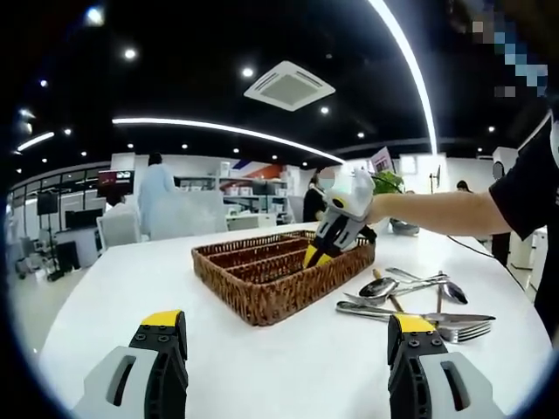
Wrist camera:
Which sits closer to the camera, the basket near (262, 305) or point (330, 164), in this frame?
basket near (262, 305)

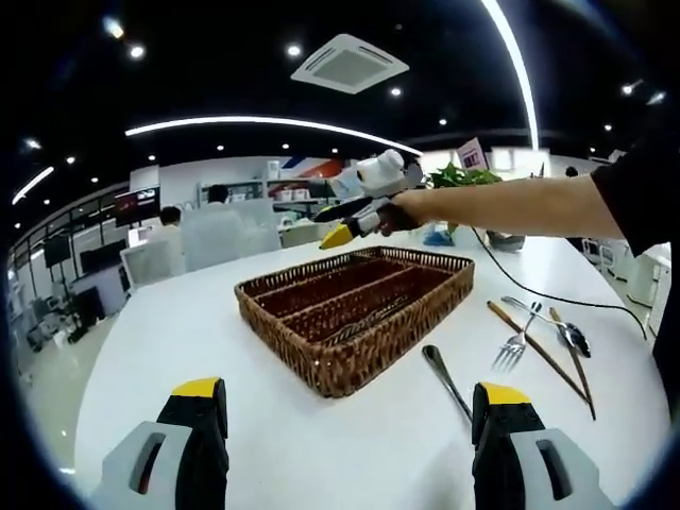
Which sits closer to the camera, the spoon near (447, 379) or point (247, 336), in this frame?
spoon near (447, 379)

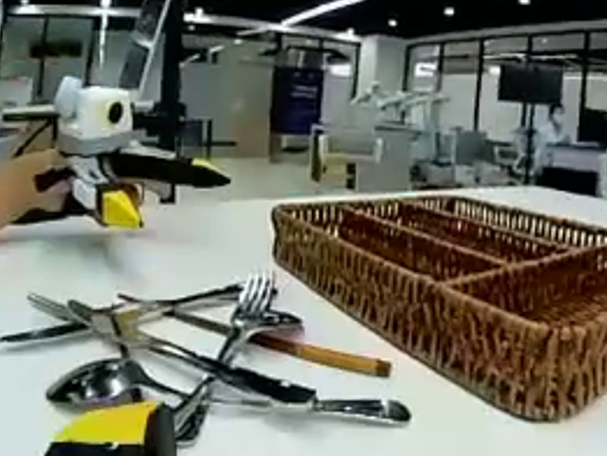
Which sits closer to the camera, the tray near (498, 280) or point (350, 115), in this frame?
tray near (498, 280)

